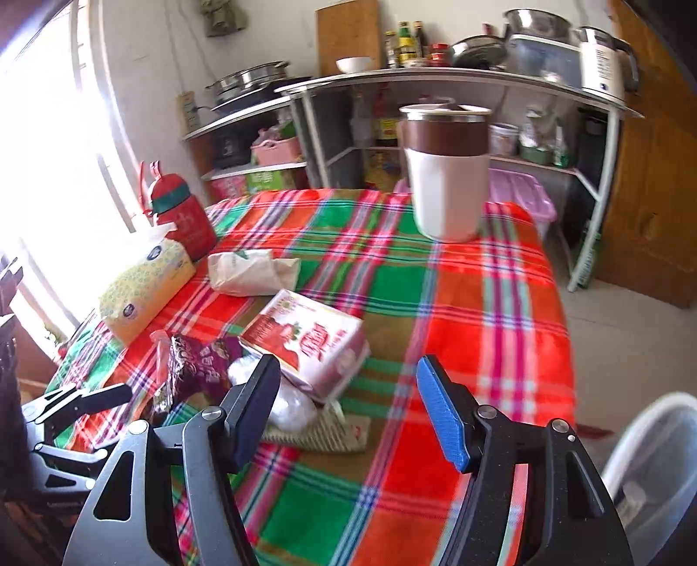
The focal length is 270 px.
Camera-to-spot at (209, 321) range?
approx. 23.5 centimeters
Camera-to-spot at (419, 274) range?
approx. 23.0 centimeters
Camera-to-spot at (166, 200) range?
approx. 27.9 centimeters
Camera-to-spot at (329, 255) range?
approx. 27.4 centimeters
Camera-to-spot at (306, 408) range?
approx. 13.3 centimeters
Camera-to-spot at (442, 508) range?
approx. 10.1 centimeters
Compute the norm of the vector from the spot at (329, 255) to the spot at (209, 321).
approx. 13.8 centimeters
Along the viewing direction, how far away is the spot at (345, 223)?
approx. 31.9 centimeters
